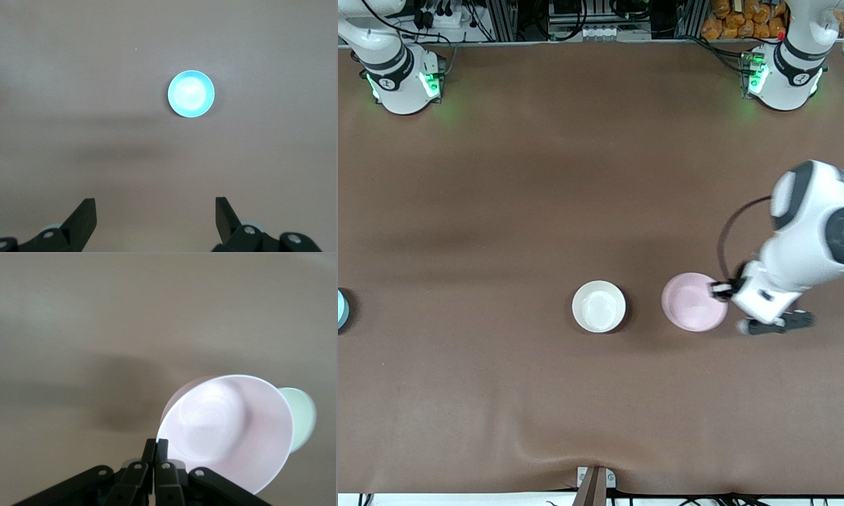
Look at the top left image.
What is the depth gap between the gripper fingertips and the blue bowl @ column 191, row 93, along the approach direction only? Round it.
around 16 in
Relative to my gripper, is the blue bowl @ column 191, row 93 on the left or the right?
right
